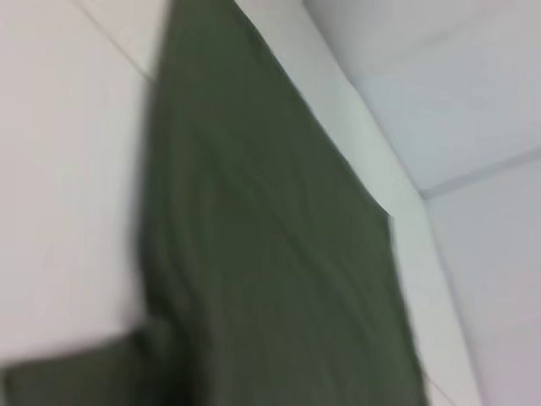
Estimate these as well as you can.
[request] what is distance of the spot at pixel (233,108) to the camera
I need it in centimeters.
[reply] 47.6
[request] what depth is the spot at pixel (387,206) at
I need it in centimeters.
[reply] 89.7
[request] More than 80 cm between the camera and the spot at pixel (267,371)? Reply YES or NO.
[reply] NO
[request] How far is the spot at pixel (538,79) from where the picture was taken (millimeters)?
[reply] 1039
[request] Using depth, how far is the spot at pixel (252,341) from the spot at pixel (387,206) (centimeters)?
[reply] 58.8
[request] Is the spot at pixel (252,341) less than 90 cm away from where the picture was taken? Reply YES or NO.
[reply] YES
